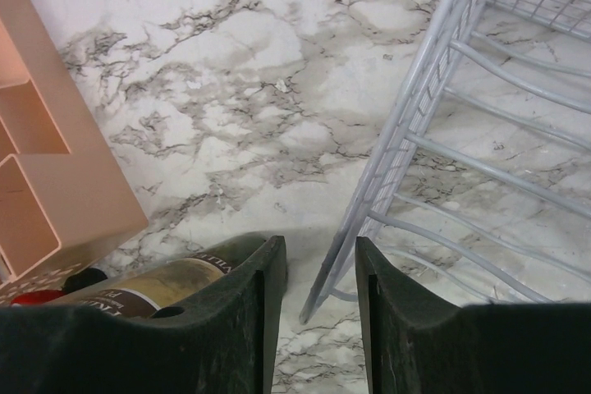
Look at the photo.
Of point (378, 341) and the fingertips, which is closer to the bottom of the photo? Point (378, 341).
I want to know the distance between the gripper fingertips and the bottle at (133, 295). Roughly 10.6 cm.
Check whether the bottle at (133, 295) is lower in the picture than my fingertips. Yes.
